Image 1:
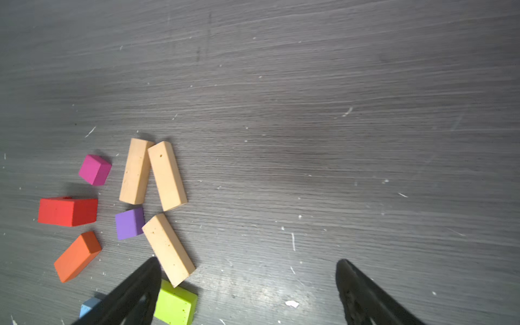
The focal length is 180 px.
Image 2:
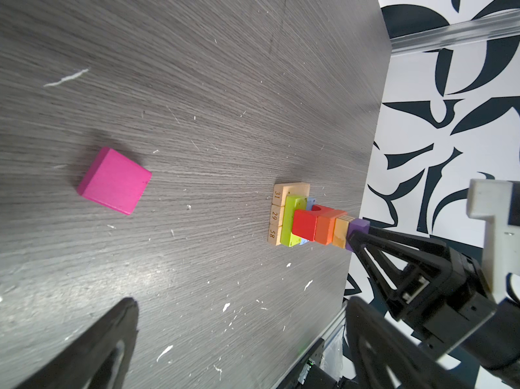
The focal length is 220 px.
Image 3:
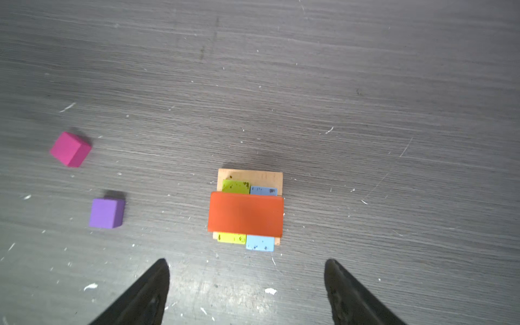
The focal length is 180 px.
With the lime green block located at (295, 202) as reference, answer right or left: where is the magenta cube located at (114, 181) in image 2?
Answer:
left
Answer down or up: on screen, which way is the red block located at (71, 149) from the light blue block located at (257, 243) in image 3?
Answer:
up
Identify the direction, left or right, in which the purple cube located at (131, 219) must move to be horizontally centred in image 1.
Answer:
right
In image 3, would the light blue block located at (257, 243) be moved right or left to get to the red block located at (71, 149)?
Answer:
left
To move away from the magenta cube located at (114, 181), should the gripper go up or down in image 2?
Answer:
down
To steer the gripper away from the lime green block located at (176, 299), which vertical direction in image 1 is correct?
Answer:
up
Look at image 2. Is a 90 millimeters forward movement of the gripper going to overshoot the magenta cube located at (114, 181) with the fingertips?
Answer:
yes
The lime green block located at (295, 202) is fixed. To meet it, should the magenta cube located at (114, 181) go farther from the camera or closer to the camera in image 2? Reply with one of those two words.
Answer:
farther
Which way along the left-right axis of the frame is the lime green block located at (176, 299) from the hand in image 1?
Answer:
left
